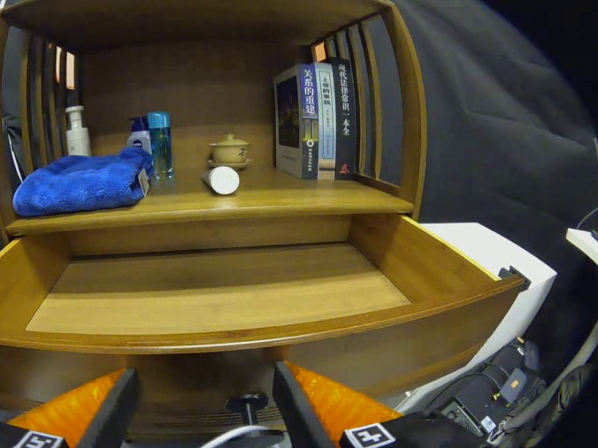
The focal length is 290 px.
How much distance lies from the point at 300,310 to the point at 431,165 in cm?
107.7

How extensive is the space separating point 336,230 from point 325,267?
0.107 m

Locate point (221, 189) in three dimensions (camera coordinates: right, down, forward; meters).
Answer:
(-0.097, -0.052, 0.361)

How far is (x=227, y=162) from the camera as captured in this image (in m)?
0.561

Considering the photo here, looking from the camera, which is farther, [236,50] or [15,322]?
[236,50]

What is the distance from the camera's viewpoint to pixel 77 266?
35.7 cm

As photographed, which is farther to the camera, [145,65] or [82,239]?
[145,65]

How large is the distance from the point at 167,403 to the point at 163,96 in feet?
2.159

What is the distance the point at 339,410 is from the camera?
0.091 meters

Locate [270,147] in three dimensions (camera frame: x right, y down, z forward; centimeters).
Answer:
(-5.8, -21.0, 67.1)

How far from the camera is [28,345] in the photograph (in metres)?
0.081

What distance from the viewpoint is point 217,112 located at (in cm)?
60.0

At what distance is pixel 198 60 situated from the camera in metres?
0.542

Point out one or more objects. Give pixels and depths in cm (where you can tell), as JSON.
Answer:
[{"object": "countertop", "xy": [266, 193], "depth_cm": 39.9}, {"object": "wooden drawer", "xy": [212, 334]}, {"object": "folded blue towel", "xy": [80, 182], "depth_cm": 26.5}, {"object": "blue bottle", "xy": [158, 143], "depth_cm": 48.6}, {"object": "white pump bottle", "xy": [78, 132], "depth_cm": 40.4}, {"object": "white cylinder", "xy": [221, 180], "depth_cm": 36.1}]

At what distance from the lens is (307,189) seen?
44.0 cm

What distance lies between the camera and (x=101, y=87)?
1.573 ft

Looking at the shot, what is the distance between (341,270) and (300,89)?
35.6 centimetres

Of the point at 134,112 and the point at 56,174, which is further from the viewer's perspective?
the point at 134,112
